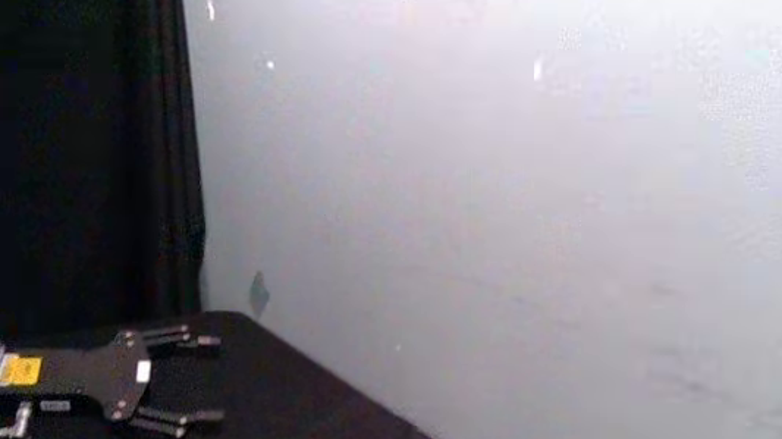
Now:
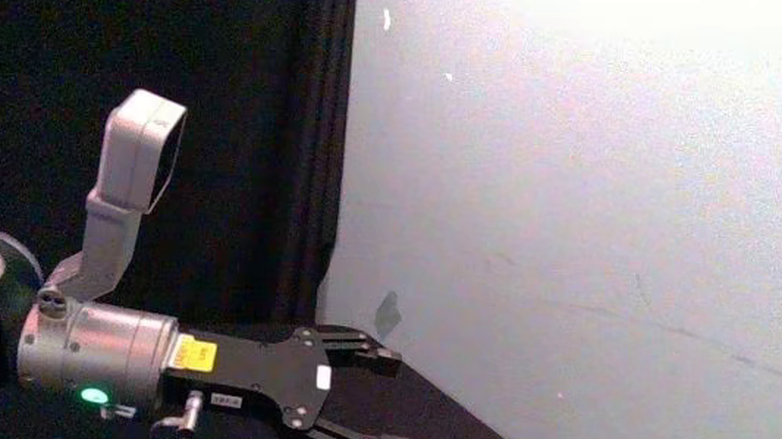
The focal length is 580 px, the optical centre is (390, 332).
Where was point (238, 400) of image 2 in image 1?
[66, 403]
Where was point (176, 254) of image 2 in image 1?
[43, 263]
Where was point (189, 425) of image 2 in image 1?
[19, 432]
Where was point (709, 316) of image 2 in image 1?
[492, 265]
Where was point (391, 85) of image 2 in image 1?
[226, 74]
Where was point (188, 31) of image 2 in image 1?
[9, 37]
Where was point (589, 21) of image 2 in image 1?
[372, 8]
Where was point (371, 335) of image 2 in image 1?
[246, 314]
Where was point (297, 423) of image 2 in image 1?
[117, 415]
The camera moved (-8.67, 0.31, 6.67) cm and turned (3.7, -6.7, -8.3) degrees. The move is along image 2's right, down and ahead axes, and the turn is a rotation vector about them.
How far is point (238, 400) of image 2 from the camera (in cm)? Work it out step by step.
Same point in image 1: (66, 403)
Lens distortion: small
Corrected for the turn = (66, 403) rotated by (-3.7, 6.7, 8.3) degrees = (139, 396)
Disparity in x = 139 - 238 = -99 px
Pixels from centre = 139 - 390 = -251 px
Depth = (focal length × move right - pixels from centre × move ahead) / disparity = (580 × (-8.67) - (-251) × 6.67) / (-99) = (-5028.6 - (-1674.17)) / (-99) = -3354.43 / (-99) = 33.9 cm
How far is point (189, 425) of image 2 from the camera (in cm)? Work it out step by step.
Same point in image 1: (19, 432)
Lens distortion: small
Corrected for the turn = (19, 432) rotated by (-3.7, 6.7, 8.3) degrees = (93, 416)
Disparity in x = 93 - 189 = -96 px
Pixels from centre = 93 - 390 = -297 px
Depth = (focal length × move right - pixels from centre × move ahead) / disparity = (580 × (-8.67) - (-297) × 6.67) / (-96) = (-5028.6 - (-1980.99)) / (-96) = -3047.61 / (-96) = 31.7 cm
